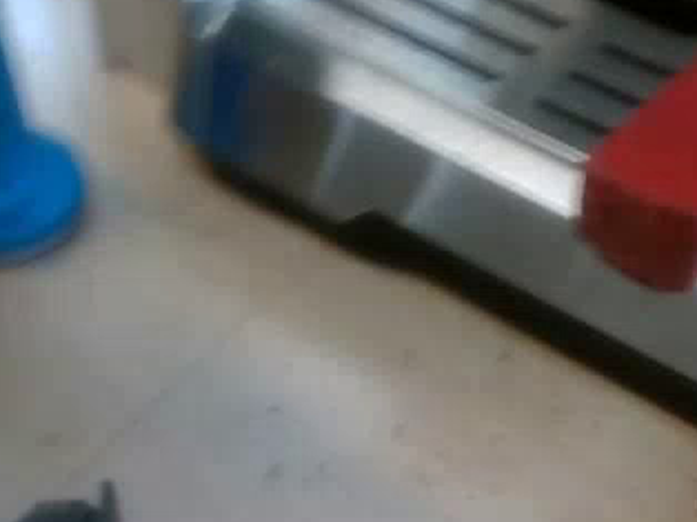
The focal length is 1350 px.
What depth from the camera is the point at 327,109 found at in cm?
37.3

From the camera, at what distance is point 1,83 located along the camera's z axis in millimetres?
384

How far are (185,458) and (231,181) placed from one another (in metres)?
0.11

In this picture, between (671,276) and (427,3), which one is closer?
(671,276)

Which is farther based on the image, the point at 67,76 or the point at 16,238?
the point at 67,76

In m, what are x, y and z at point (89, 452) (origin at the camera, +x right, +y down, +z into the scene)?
(-0.066, 0.049, 0.350)

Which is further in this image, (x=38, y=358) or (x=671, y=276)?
(x=38, y=358)

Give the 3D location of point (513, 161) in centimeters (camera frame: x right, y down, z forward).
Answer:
(4.2, -2.6, 34.5)

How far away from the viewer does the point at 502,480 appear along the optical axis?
33.7 cm

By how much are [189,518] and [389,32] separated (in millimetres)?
146

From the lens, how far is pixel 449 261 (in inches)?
15.60

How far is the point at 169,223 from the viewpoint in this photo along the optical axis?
41.3cm

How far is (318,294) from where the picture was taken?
388 millimetres

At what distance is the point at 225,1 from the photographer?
0.40 meters

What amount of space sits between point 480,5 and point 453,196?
0.222 feet

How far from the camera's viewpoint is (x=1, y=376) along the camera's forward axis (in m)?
0.37

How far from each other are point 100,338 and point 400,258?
89 mm
